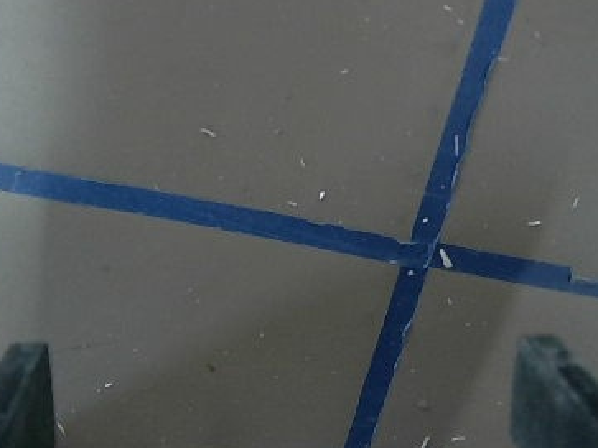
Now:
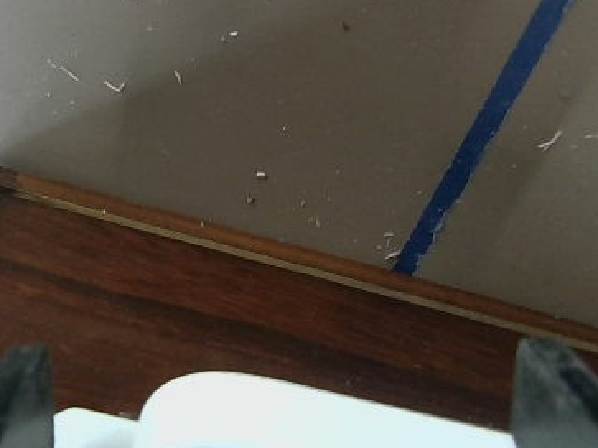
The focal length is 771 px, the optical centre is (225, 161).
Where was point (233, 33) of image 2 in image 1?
[108, 385]
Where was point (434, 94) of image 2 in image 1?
[304, 418]
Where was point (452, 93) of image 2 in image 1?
[320, 415]
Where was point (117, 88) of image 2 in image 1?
hidden
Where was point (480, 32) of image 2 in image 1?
[333, 360]
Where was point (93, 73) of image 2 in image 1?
out of view
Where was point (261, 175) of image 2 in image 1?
out of view
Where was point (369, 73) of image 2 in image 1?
[241, 406]
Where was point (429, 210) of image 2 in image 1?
out of view
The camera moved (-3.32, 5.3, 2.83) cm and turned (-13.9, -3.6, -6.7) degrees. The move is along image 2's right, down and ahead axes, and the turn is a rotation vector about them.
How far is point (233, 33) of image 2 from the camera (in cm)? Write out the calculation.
Match in image 1: (108, 385)
Lens distortion: small
Corrected for the turn = (108, 385) rotated by (13.9, 3.6, 6.7) degrees = (147, 180)
Disparity in y = 180 - 33 = 147 px
Pixels from centre = 180 - 161 = 19 px
Depth = (focal length · move down - pixels from centre · move ahead) / disparity = (771 · 5.3 - 19 · 2.83) / 147 = (4086.3 - 53.77) / 147 = 4032.53 / 147 = 27.4 cm
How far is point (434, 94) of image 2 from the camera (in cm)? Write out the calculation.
Match in image 1: (304, 418)
Lens distortion: small
Corrected for the turn = (304, 418) rotated by (13.9, 3.6, 6.7) degrees = (330, 233)
Disparity in y = 233 - 94 = 139 px
Pixels from centre = 233 - 161 = 72 px
Depth = (focal length · move down - pixels from centre · move ahead) / disparity = (771 · 5.3 - 72 · 2.83) / 139 = (4086.3 - 203.76) / 139 = 3882.54 / 139 = 27.9 cm
